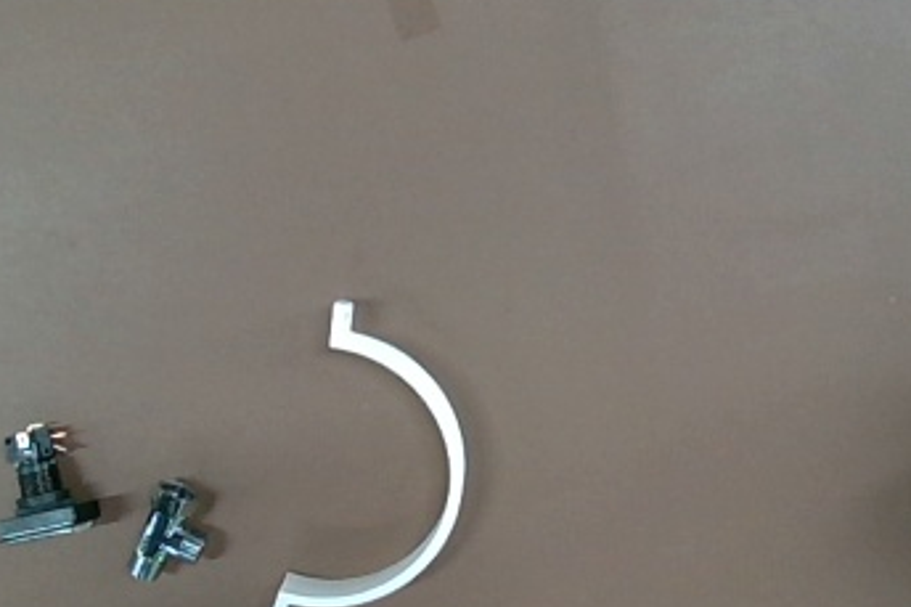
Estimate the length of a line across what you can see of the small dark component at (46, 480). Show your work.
True size ≈ 6.4 cm
Edge pixels: (46, 425), (46, 536)
Apparent size = 536 − 425 = 111 px
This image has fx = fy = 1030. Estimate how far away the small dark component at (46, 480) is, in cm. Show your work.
Depth = focal length × true size ÷ apparent size = 1030 × 6.4 ÷ 111 = 59.4 cm
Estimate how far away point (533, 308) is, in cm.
58.5
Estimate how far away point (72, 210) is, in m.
0.583
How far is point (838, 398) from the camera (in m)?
0.589
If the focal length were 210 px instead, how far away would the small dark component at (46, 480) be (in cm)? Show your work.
Depth = focal length × true size ÷ apparent size = 210 × 6.4 ÷ 111 = 12.1 cm
